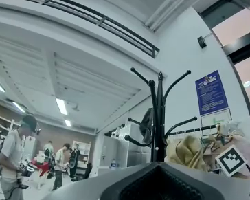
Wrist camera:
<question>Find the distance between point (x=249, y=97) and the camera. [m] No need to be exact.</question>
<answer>0.63 metres.</answer>
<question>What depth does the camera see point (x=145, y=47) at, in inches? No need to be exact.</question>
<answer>88 inches.</answer>
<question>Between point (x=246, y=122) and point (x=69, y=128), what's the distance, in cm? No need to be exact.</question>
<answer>605 centimetres.</answer>
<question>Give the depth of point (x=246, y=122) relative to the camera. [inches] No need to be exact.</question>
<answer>14 inches.</answer>
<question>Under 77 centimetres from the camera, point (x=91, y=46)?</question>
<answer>No.</answer>
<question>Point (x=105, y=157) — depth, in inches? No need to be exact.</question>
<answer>51 inches.</answer>
